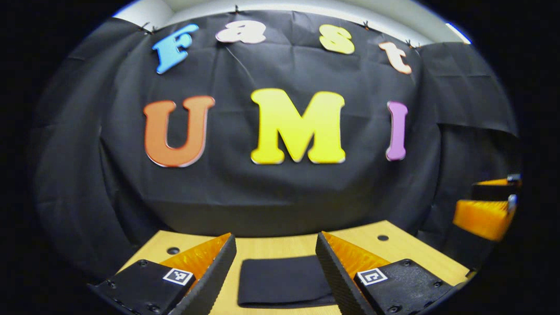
Prompt: How far is pixel (201, 53) from where the picture was taken (m)? Use a full sentence.
Response: Pixel (201, 53) has a depth from the camera of 0.482 m.

Prompt: How far is pixel (218, 149) from where the picture was taken (m)? Use a full sentence.
Response: Pixel (218, 149) has a depth from the camera of 0.505 m.

Prompt: How far is pixel (205, 226) from where the picture was taken (m)? Use a full sentence.
Response: Pixel (205, 226) has a depth from the camera of 0.497 m.

Prompt: How far is pixel (290, 139) from where the picture was taken (m)? Use a full sentence.
Response: Pixel (290, 139) has a depth from the camera of 0.531 m.

Prompt: How far is pixel (283, 67) from where the picture was taken (m)? Use a full sentence.
Response: Pixel (283, 67) has a depth from the camera of 0.527 m.

Prompt: How far is pixel (197, 219) from where the picture was taken (m)? Use a full sentence.
Response: Pixel (197, 219) has a depth from the camera of 0.492 m.

Prompt: So how far away from us is pixel (287, 47) in this picture (m)? Use a full sentence.
Response: The distance from the camera to pixel (287, 47) is 0.532 m.

